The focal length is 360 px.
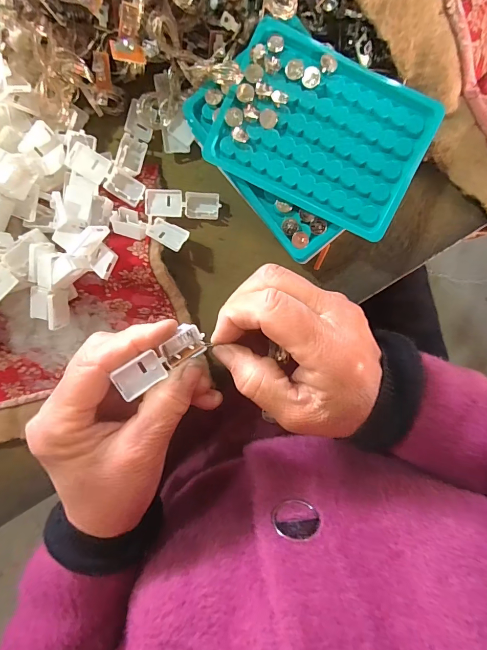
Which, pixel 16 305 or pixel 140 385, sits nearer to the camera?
pixel 140 385

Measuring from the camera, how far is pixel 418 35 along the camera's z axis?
0.744ft

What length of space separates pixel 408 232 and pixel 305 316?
0.506 ft

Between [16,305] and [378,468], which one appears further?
[16,305]

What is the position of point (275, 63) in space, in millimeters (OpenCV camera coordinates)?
(20, -166, 229)

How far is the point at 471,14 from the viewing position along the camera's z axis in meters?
0.23

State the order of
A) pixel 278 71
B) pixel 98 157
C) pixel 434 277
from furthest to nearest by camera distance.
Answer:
1. pixel 434 277
2. pixel 98 157
3. pixel 278 71

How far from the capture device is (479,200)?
26.7cm

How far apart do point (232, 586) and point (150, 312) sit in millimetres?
186

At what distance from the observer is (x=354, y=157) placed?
9.30 inches

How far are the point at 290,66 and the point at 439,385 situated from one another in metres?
0.22

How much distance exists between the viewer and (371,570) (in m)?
0.19

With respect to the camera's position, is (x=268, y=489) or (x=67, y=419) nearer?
(x=67, y=419)

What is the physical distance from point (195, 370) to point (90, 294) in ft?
0.40

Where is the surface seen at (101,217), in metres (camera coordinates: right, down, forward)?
(-0.104, -0.078, 0.262)

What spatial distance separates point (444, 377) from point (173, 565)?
8.10 inches

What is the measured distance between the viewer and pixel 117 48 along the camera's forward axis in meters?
0.22

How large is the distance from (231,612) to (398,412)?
0.14m

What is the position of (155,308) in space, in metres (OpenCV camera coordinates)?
(-0.068, -0.012, 0.278)

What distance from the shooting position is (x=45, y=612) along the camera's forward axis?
0.700ft

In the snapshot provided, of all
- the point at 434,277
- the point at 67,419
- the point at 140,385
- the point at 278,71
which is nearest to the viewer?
the point at 67,419

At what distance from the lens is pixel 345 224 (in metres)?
0.24

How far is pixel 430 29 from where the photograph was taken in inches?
8.84
